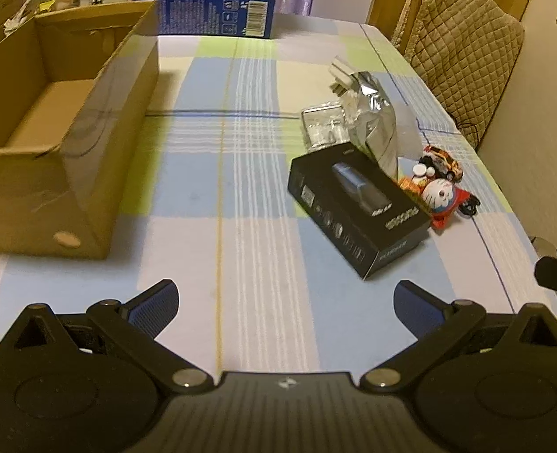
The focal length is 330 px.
Input: How far off is the surface at (542, 221) from whoever took this picture?
[a] 1055mm
[b] 727mm
Output: b
Input: please estimate depth for the surface at (394, 334)
[a] 264mm
[b] 409mm
Output: a
Input: Is the separation between the surface at (371, 329) and the camera under 650mm?
[a] No
[b] Yes
Output: b
Input: Please report the distance between the lens and the surface at (286, 366).
[a] 240mm
[b] 409mm
Output: a
Input: Could you work out the distance between the surface at (394, 334) and the surface at (81, 168)?
[a] 284mm
[b] 603mm
Output: a
